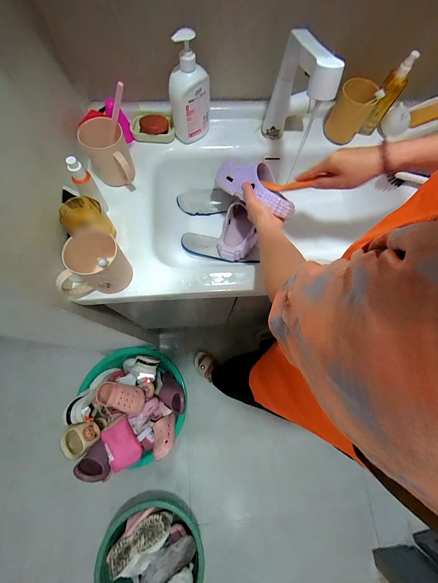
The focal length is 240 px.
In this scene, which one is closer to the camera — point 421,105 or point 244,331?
point 421,105

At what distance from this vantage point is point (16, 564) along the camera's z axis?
1150 mm

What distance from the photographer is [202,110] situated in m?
0.509

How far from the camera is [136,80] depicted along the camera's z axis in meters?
0.533

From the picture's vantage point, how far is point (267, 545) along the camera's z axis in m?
1.127

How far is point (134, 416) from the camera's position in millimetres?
959

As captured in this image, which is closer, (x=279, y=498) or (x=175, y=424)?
(x=175, y=424)

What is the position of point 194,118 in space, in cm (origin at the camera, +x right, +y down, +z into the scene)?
(-5.4, -37.6, 51.0)

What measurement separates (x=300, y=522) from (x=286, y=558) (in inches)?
5.98

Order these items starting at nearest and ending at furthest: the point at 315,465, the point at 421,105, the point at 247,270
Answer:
the point at 247,270 < the point at 421,105 < the point at 315,465

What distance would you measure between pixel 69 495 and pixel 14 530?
0.236 metres

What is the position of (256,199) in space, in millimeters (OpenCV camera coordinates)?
(80, -197, 506)

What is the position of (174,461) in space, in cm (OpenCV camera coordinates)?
(-21.4, 83.1, 114.6)

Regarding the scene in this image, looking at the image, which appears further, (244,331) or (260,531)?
(260,531)

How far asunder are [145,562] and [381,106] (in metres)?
1.644

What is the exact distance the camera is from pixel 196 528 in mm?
1084

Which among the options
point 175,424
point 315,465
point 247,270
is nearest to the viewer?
point 247,270

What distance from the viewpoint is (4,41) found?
1.160 ft

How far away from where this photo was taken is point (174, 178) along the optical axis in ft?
1.955

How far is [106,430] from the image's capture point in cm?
90.6

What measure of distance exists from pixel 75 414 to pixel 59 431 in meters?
0.635

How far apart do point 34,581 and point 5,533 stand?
29.9 cm

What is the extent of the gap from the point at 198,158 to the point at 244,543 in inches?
64.23
